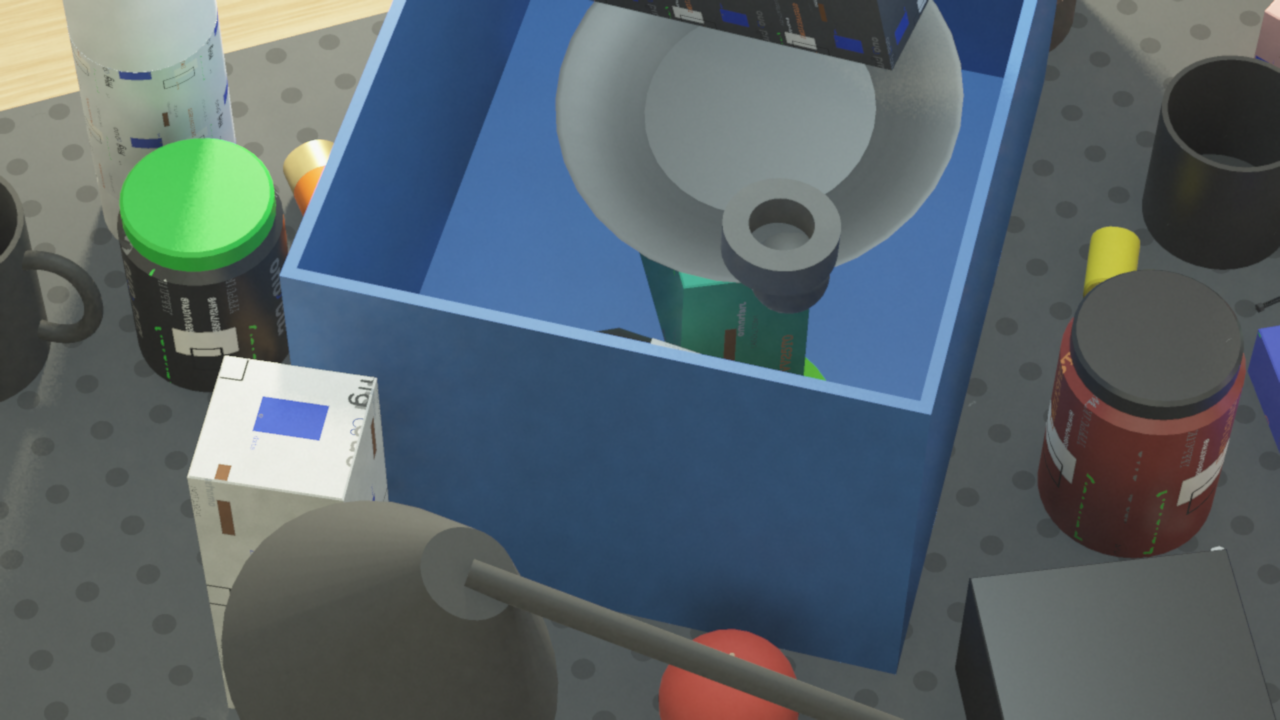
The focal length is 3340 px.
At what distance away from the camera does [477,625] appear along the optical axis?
1303 mm

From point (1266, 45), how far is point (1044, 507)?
311 mm

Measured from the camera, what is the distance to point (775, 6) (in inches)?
64.91

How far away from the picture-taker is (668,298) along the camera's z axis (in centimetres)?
169.6

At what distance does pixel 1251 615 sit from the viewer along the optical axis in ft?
5.46

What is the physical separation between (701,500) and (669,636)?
260mm

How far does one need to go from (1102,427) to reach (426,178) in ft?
1.25

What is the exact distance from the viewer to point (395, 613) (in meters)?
1.31

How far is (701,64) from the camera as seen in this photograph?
171.5 centimetres

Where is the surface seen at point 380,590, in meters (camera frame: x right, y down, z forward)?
(-0.102, 0.090, 1.311)

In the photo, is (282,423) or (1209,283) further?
(1209,283)

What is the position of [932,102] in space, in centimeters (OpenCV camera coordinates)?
(14.7, -13.0, 168.2)

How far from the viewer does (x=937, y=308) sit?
5.818 ft

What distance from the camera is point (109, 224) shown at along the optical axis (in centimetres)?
179.8

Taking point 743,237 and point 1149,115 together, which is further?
point 1149,115

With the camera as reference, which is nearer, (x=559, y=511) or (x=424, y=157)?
(x=559, y=511)

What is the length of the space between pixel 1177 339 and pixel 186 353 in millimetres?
501
